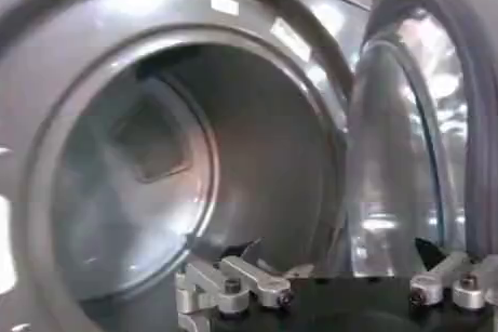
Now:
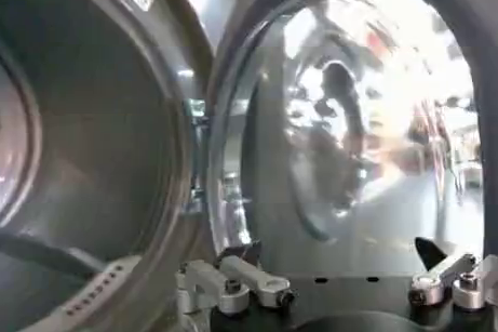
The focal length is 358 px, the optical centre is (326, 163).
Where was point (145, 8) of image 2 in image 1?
[306, 59]
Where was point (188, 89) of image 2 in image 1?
[343, 121]
